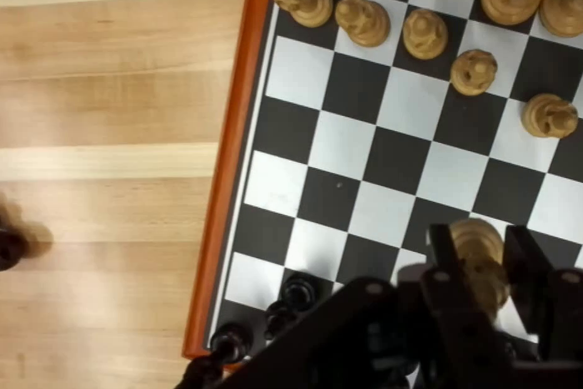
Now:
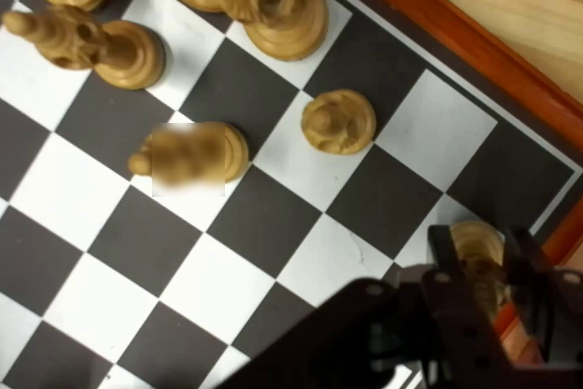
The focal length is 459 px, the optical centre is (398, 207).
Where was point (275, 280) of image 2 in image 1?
out of view
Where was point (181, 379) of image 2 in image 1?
hidden
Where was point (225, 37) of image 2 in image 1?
[529, 36]
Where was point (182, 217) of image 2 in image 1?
[529, 168]
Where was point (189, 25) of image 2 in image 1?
[502, 37]
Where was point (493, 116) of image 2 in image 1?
out of view
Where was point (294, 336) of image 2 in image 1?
on the gripper
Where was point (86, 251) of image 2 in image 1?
[471, 211]
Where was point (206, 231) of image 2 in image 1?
[548, 172]
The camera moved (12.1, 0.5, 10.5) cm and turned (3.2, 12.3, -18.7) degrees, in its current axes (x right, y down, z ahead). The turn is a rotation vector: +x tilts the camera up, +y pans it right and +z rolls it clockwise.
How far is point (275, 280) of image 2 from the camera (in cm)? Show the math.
Match in image 1: out of view, so can't triangulate
Depth by eye ~ 21.6 cm
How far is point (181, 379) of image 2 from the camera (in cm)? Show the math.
Match in image 1: hidden, so can't triangulate
Depth by eye ~ 22.3 cm
